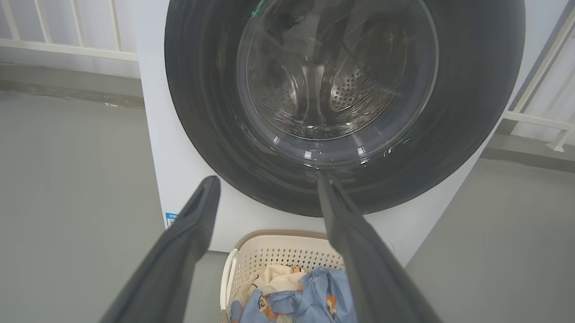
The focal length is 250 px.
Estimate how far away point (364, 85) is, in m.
0.41
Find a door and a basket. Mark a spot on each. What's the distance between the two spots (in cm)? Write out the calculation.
Door: pixel (466, 61), depth ≈ 32.0 cm
Basket: pixel (276, 253), depth ≈ 53.3 cm
Gap in the image plane ≈ 42.9 cm
Depth gap = 53.3 - 32.0 = 21.3 cm
Total distance = √(gap in the image plane² + depth gap²) = √(42.9² + 21.3²) = 47.9 cm
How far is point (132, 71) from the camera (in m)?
1.25
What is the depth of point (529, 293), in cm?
58.3
